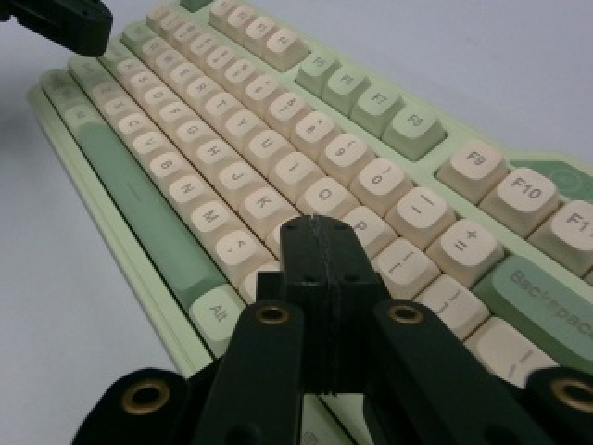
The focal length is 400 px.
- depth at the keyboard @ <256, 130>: 17.6 centimetres.
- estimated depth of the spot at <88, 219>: 19.9 centimetres.
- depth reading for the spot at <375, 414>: 7.0 centimetres.
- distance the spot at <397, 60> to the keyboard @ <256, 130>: 11.6 centimetres.
